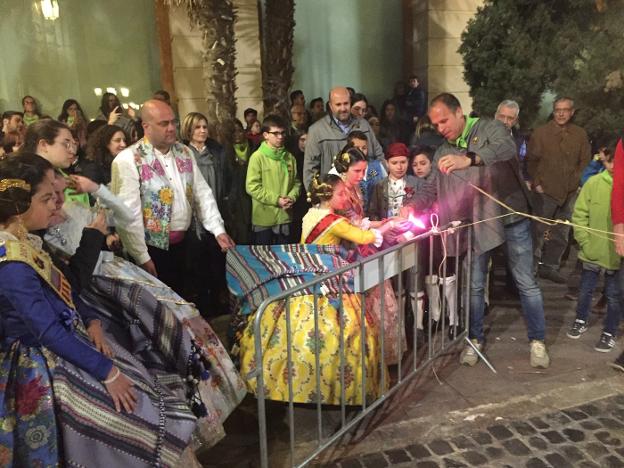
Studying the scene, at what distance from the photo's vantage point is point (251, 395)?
422cm

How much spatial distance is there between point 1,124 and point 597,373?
8.12 meters

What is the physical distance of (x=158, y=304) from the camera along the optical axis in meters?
3.04

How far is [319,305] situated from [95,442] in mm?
1729

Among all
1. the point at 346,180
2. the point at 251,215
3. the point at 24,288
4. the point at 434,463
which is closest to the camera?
the point at 24,288

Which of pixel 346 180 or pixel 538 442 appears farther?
pixel 346 180

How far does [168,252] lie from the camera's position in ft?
14.2

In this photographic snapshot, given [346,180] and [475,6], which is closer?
[346,180]

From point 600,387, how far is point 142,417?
3.44 meters

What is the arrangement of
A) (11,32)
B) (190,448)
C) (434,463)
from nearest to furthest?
(190,448)
(434,463)
(11,32)

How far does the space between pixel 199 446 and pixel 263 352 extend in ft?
2.82

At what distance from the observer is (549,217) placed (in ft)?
22.1

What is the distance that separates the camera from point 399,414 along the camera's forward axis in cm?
383

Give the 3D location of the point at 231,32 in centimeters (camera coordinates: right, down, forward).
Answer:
(-120, -300, 791)

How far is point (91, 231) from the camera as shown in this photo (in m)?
3.02

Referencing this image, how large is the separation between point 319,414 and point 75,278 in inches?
63.8

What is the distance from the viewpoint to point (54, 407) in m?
2.27

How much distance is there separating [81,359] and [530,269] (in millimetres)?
3461

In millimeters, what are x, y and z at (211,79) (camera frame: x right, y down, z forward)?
(-1493, -2295, 7883)

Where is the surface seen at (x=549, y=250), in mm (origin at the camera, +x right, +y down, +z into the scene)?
(3118, 217, 6969)

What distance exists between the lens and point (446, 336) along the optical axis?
5.04 meters

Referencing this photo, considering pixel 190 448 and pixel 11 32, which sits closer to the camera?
pixel 190 448

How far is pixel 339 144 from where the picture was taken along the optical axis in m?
5.62
